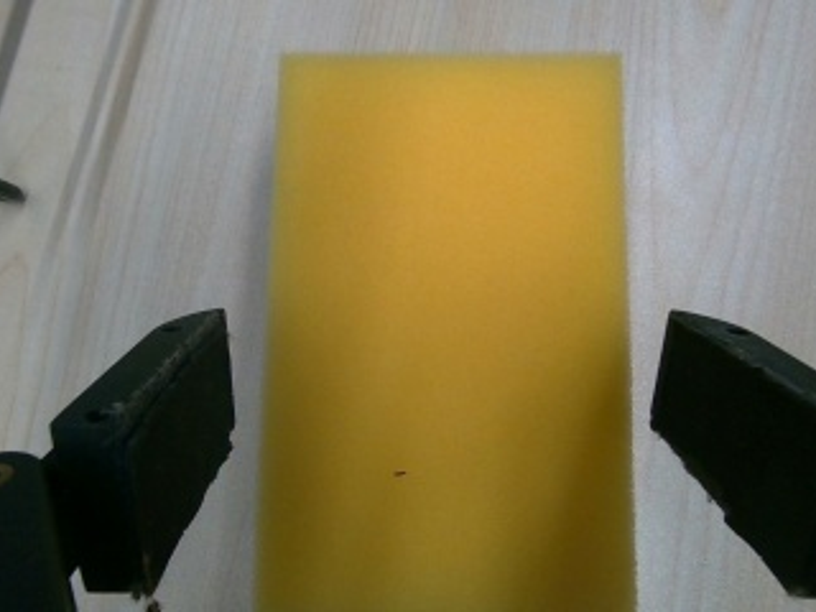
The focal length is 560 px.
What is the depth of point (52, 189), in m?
0.146
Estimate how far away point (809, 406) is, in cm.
6.6
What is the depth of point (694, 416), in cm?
8.6
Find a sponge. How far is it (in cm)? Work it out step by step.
Pixel: (447, 332)
Edge pixels: (269, 334), (626, 334)
Span in the image = 626 - 269 = 357 px
Real span ~ 6.7 cm
Depth = focal length * real span / span in the image = 560 * 6.7 / 357 = 10.5 cm
